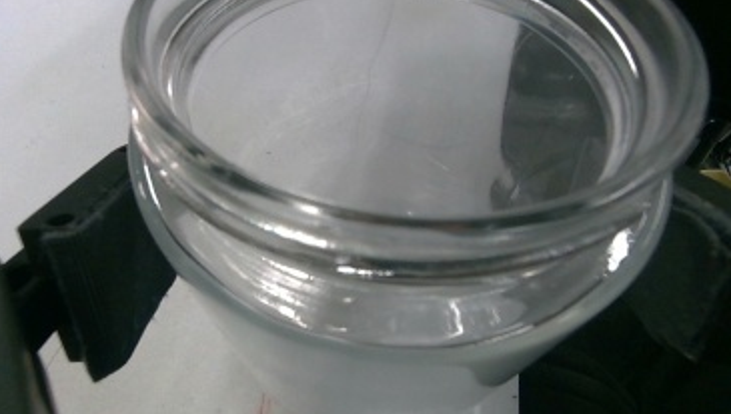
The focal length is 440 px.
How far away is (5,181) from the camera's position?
233mm

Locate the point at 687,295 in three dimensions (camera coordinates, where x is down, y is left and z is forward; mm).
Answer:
(15, -53, 73)

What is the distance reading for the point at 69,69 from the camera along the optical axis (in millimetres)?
294

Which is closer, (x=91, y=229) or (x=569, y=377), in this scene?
(x=91, y=229)

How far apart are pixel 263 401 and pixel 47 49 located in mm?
297

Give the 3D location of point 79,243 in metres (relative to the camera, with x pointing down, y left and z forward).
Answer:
(0.005, 0.043, 0.064)

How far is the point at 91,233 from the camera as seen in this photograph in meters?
0.066

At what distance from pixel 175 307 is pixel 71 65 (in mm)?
211

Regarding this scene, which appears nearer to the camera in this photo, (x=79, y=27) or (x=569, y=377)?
(x=569, y=377)

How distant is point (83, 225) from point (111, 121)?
24.1 cm

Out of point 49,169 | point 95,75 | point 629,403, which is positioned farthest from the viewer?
point 95,75

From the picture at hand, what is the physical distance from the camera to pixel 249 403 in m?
0.183

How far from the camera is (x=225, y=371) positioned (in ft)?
0.620

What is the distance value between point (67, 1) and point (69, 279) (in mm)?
387

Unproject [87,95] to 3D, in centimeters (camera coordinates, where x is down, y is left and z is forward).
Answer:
(-7.5, 18.5, 28.1)

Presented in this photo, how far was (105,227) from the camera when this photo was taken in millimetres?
70

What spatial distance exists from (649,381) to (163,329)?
223 millimetres

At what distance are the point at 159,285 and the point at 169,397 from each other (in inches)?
4.78

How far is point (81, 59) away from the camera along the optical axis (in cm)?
30.2

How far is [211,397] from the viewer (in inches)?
7.17

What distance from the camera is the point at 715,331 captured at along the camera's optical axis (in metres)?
0.070

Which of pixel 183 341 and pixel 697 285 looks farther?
pixel 183 341

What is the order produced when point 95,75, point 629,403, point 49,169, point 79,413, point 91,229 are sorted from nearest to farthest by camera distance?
point 91,229
point 79,413
point 629,403
point 49,169
point 95,75
